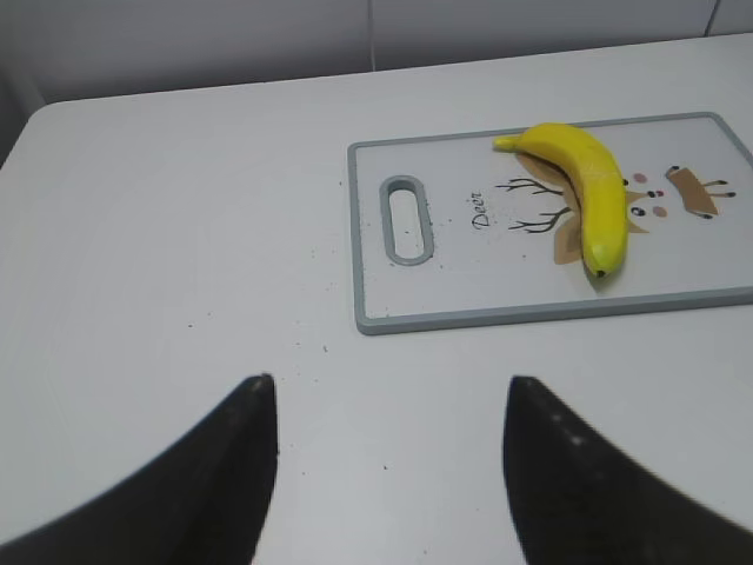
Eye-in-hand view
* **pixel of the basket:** No basket in this image.
* **the cutting board at (471, 308) ahead of fingertips along the approach axis:** 286 millimeters.
* **banana (x, y):** (582, 190)
